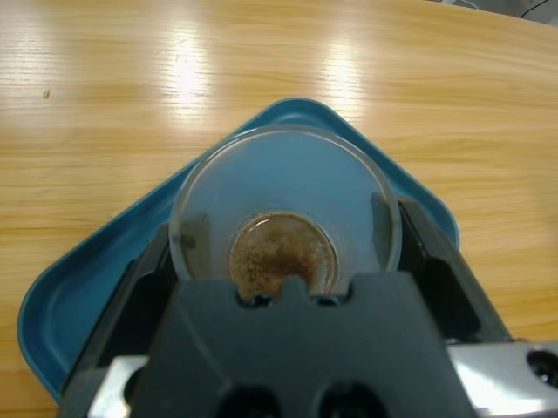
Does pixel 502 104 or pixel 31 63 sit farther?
pixel 502 104

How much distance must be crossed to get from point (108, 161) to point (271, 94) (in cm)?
13.2

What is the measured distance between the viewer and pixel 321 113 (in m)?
0.20

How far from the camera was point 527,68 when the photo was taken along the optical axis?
274 millimetres

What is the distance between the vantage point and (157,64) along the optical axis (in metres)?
0.21

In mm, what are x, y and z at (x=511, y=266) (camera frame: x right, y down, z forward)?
(168, 30, 190)

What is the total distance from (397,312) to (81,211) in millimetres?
188

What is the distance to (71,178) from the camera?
6.59 inches

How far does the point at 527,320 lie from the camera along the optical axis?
17.7 cm

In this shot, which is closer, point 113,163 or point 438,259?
point 438,259

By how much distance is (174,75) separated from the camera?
0.21 meters

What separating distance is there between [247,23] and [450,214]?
0.24 m

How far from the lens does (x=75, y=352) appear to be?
0.442 ft

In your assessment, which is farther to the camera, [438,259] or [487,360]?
[438,259]

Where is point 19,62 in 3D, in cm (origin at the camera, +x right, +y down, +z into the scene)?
(-20.8, -12.8, 19.1)

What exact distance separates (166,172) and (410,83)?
0.23 meters

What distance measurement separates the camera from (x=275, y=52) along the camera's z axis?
9.00 inches

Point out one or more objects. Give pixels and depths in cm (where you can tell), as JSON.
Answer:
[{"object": "little brown coffee", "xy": [281, 254]}, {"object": "blue tray", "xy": [78, 287], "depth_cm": 14.6}, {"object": "clear glass cup", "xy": [283, 187]}]
